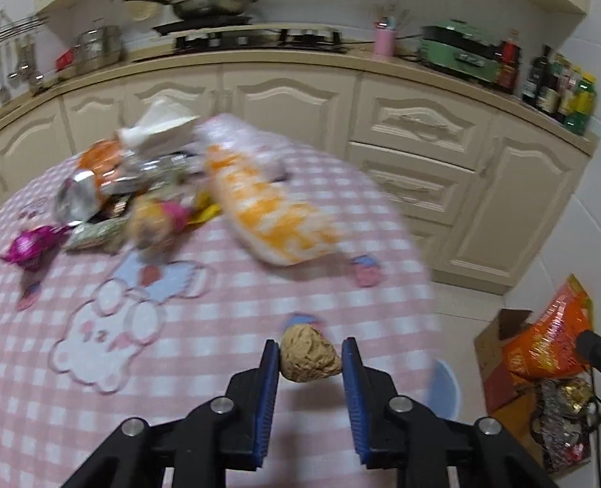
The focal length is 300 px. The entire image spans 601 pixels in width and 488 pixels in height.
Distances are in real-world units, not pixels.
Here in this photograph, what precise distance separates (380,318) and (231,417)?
5.01 inches

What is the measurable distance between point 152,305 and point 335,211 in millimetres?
167

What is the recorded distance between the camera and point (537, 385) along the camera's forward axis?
1.762ft

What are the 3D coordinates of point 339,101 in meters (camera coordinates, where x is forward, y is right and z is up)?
(0.773, 0.108, 0.409)

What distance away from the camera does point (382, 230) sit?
0.242 metres

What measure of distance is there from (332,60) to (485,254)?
872 mm

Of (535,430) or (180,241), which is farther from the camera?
(535,430)

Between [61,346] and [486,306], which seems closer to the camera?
[61,346]

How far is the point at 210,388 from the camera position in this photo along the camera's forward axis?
13.7 centimetres

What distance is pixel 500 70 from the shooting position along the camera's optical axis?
806 millimetres

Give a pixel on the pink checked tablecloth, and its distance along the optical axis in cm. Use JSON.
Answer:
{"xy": [209, 317], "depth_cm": 17.1}

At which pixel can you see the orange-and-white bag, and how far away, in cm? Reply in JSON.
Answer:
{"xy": [272, 211], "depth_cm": 18.8}

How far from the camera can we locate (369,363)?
0.152 meters

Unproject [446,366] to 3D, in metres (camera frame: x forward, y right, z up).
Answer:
(0.604, 0.348, -0.286)

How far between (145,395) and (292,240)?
12.6cm

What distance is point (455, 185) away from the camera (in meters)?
0.851

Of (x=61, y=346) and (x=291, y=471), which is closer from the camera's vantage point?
(x=291, y=471)

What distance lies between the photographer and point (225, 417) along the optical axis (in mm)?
67

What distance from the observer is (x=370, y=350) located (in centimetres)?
15.9
